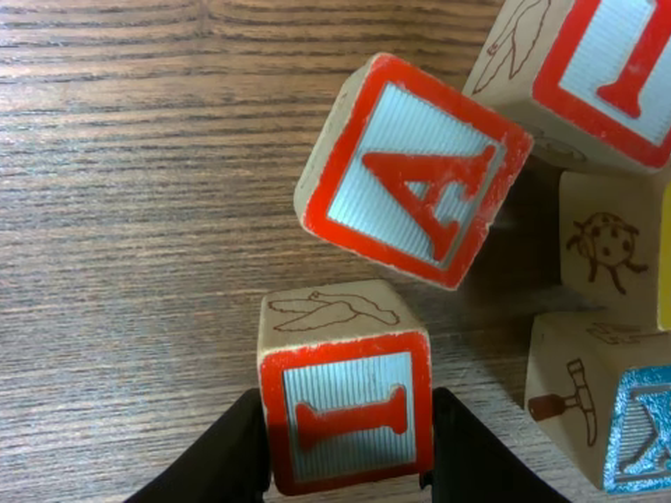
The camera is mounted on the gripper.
What would it take, sideways and vertically, for the arm to point at the red-lettered cube near x=597, y=69?

4.0 cm right, 6.7 cm up

What would it take, sideways and vertically, for the arm to point at the blue-faced cube near x=632, y=386?

5.6 cm right, 1.0 cm up

How far off are the gripper fingertips from the red drawing near x=320, y=425?

about 1.6 cm

What's the camera's distance to the red-lettered cube near x=597, y=69?

about 7.2 cm

